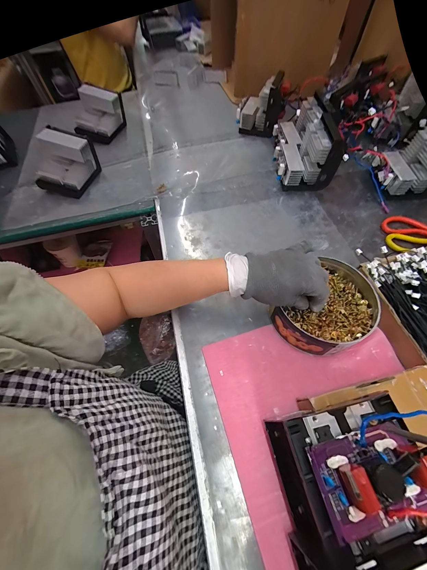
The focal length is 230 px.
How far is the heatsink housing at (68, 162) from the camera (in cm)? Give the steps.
Edges: (66, 131), (66, 197)
Real size ≈ 15.8 cm
Size in the image = 197 − 131 = 66 px
Distance = focal length × real size ÷ size in the image = 230 × 15.8 ÷ 66 = 55.1 cm
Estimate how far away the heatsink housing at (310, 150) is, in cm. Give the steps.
Edges: (312, 97), (312, 191)
Real size ≈ 22.6 cm
Size in the image = 191 − 97 = 94 px
Distance = focal length × real size ÷ size in the image = 230 × 22.6 ÷ 94 = 55.3 cm
